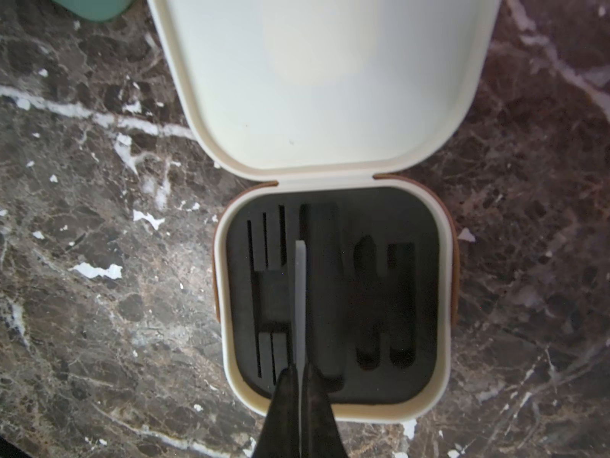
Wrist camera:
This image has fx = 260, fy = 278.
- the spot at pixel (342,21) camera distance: 84 mm
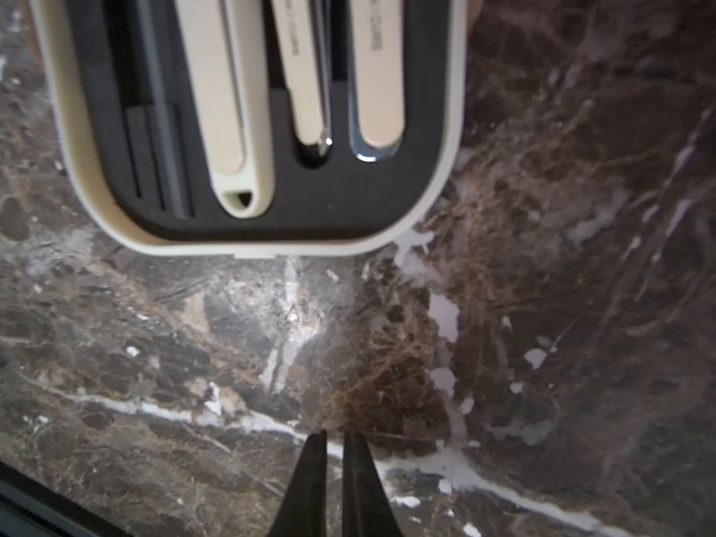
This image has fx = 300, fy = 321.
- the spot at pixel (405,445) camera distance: 107 mm
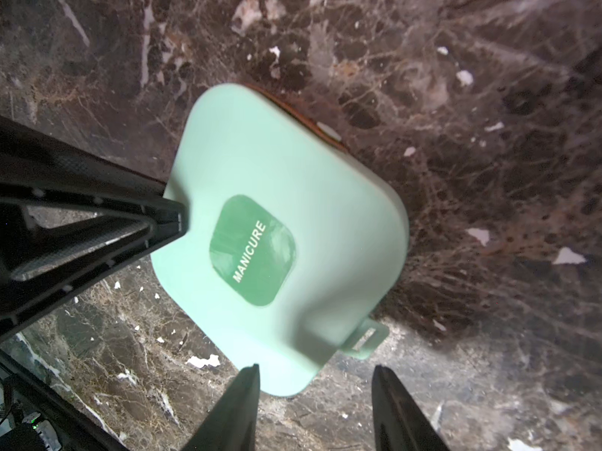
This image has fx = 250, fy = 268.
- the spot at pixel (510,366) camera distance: 98 mm
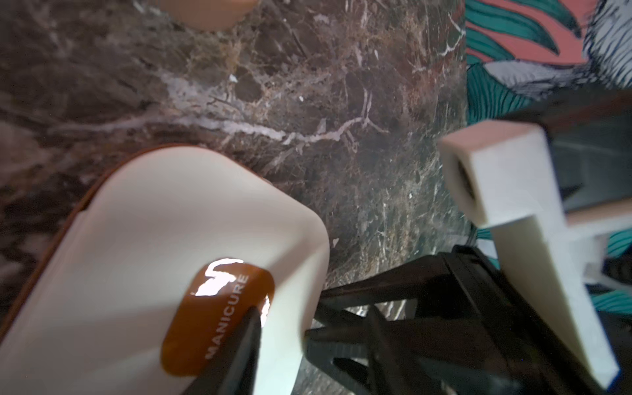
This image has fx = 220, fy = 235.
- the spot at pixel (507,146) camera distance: 66 mm
